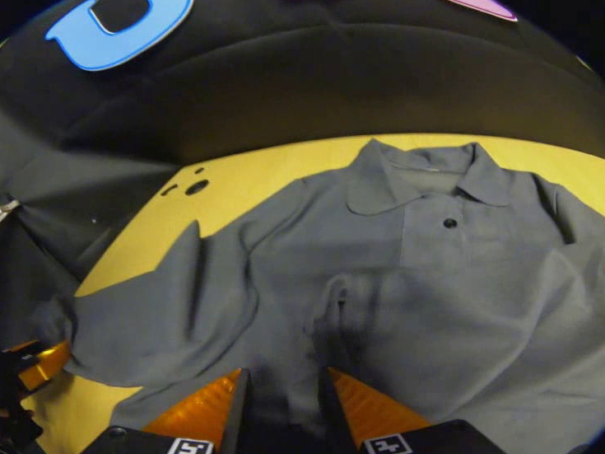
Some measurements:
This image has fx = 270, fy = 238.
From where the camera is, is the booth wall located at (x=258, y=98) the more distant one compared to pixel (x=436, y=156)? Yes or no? yes
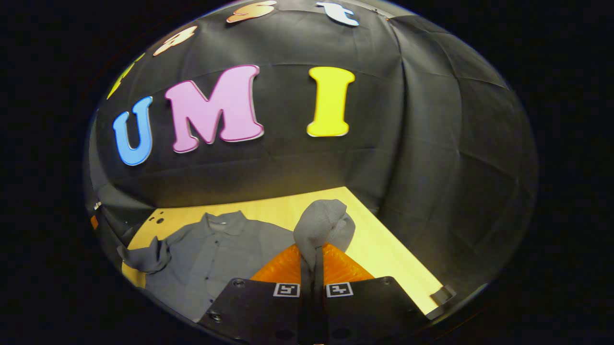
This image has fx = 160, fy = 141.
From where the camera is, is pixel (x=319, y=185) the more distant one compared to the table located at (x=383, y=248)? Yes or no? yes
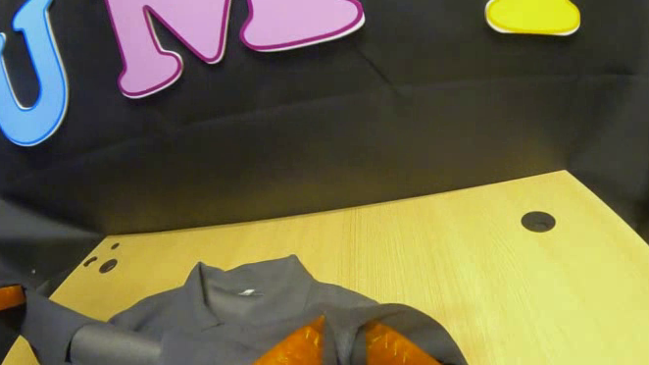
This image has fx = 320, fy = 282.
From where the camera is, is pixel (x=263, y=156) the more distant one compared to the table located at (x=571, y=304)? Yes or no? yes
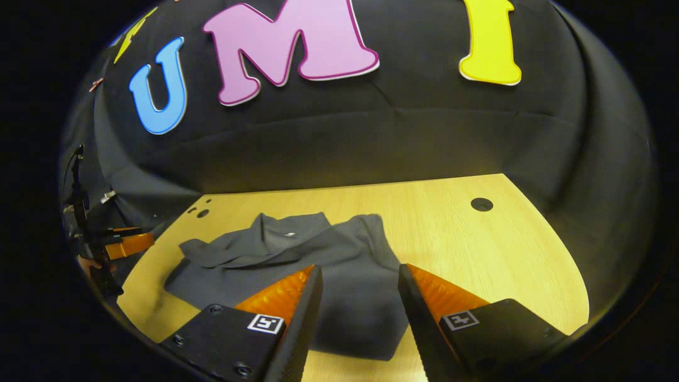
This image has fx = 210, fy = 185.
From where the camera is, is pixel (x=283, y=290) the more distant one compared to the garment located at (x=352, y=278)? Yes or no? no
